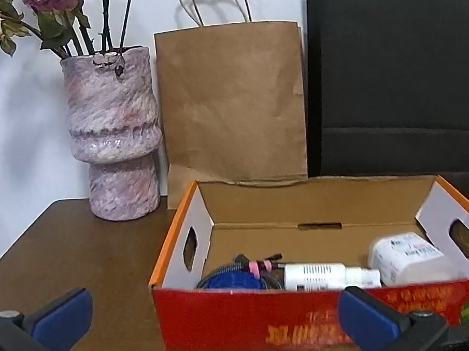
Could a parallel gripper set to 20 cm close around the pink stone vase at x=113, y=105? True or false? True.
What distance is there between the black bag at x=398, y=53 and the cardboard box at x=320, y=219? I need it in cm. 24.7 cm.
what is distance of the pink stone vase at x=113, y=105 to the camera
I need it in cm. 48.2 cm.
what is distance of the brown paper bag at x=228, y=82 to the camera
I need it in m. 0.523 m.
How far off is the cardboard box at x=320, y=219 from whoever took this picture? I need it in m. 0.503 m.
